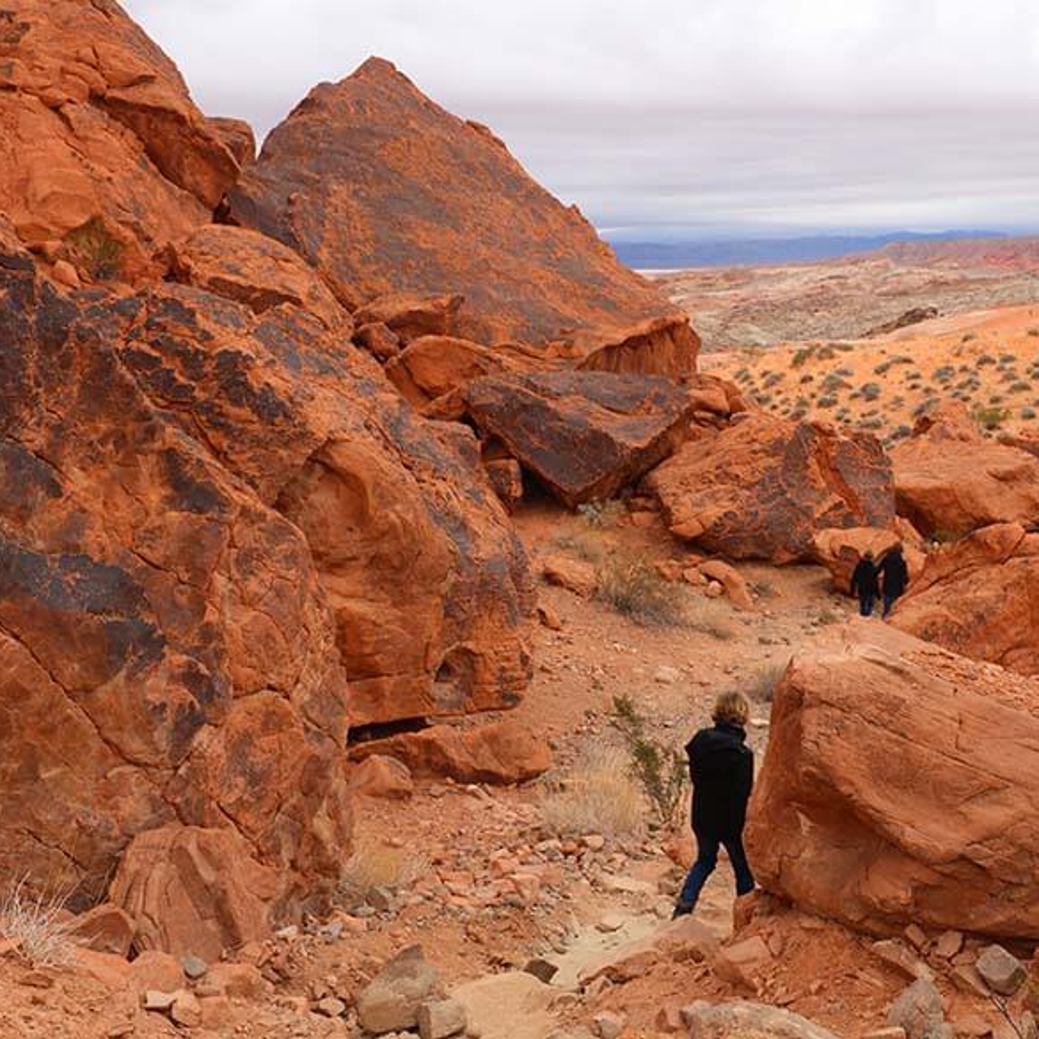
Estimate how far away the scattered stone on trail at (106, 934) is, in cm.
604.7
